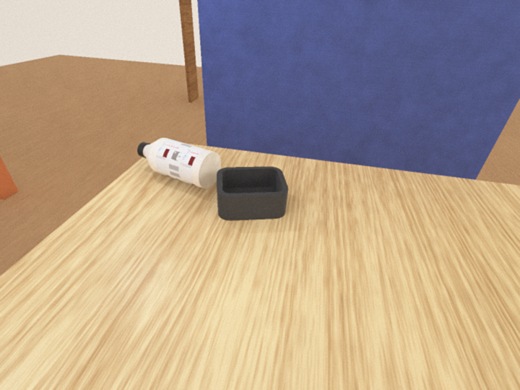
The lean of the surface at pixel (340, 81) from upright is 0 degrees.
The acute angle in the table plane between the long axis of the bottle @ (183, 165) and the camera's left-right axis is 27 degrees.
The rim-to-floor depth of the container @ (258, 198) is 4 cm.
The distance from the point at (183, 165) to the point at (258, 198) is 15 cm.
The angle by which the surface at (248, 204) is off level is 90 degrees.
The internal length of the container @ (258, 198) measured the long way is 9 cm.
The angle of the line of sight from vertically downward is 56 degrees.
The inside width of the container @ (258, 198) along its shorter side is 7 cm.
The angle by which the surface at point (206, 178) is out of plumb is 0 degrees.
